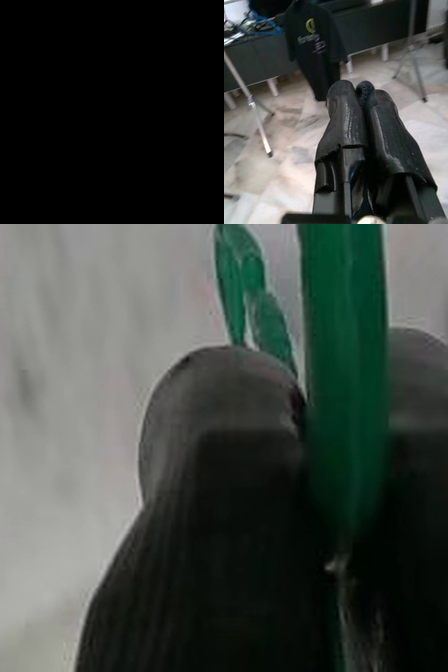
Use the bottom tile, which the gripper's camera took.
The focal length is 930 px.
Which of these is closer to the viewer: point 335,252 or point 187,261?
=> point 335,252
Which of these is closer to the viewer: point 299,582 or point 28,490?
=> point 299,582
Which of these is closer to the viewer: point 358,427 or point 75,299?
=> point 358,427
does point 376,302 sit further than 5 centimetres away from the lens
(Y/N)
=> Y
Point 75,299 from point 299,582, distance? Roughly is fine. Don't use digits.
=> sixty-three centimetres
